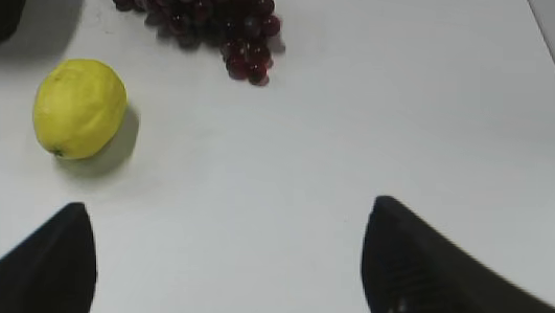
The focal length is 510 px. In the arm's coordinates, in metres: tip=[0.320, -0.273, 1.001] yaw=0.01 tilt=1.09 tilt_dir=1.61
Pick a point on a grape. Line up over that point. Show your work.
Grape: at (193, 3)
Going straight down, the gripper lands: below the picture
Error right in the picture: about -0.037 m
Error up in the picture: about 0.323 m
Picture right, in the arm's axes = (cos(yaw), sin(yaw)) = (cos(0.01), sin(0.01)) = (1.000, 0.010)
Picture up, in the arm's axes = (-sin(yaw), cos(yaw)) = (-0.010, 1.000)
Move = error right * picture right + error up * picture up = -0.037 * (1.000, 0.010) + 0.323 * (-0.010, 1.000) = (-0.040, 0.323) m
New position = tip + move = (0.320, -0.273) + (-0.040, 0.323) = (0.280, 0.050) m
Distance to move = sqrt((-0.040)^2 + 0.323^2) = 0.325 m
Lined up to begin with (within 0.02 m)? 0.325 >= 0.02, so no
